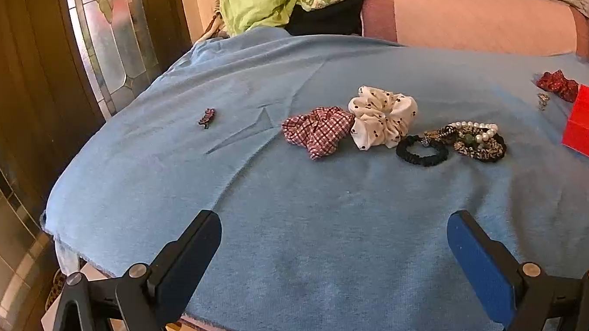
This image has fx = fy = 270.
When the red checked scrunchie at column 317, row 129 and the small dark clip are compared by distance to the camera, the closer is the red checked scrunchie.
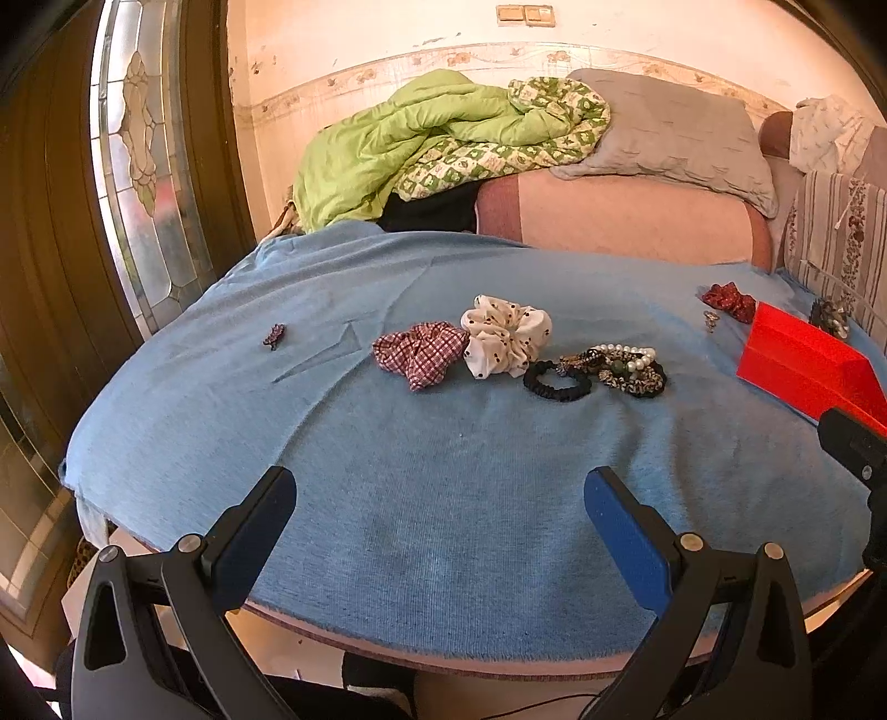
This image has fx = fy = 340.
When the blue blanket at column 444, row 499 and the small dark clip are compared by distance to the camera, the closer is the blue blanket.
